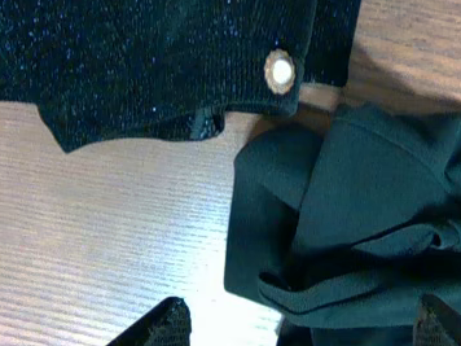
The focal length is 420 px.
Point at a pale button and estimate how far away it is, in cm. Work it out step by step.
Position in the image: (279, 69)
Opposite edges: (279, 49), (279, 93)
Size in the image = 93 - 49 = 44 px
True size ≈ 2.4 cm
Depth = focal length * true size / size in the image = 420 * 2.4 / 44 = 22.9 cm
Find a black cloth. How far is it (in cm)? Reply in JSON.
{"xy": [117, 29], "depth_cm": 25.1}
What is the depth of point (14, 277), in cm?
31.3
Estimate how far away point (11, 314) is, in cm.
31.6
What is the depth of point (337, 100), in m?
0.298
